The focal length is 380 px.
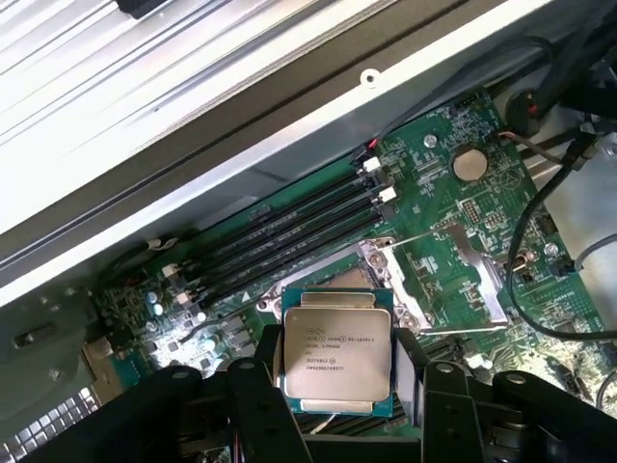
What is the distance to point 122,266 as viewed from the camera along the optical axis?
0.796 feet

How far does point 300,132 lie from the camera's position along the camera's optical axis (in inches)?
3.89

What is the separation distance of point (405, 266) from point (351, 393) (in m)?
0.13

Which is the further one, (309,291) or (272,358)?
(309,291)

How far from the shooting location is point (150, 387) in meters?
0.09

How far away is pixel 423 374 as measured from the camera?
0.332 ft

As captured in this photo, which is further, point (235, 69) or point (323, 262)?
point (235, 69)

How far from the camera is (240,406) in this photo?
0.08m

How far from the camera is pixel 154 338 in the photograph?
275 millimetres

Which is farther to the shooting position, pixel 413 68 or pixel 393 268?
pixel 393 268

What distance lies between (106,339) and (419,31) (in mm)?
259

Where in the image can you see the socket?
(333, 282)

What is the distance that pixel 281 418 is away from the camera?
0.08m

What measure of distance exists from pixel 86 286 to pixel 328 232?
156 millimetres

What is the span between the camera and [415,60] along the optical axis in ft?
0.31

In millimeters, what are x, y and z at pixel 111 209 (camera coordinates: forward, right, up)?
(106, -55, 7)

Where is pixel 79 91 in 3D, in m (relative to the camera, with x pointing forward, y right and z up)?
(0.294, -0.179, 0.113)

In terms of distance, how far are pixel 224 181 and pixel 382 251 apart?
0.507 feet
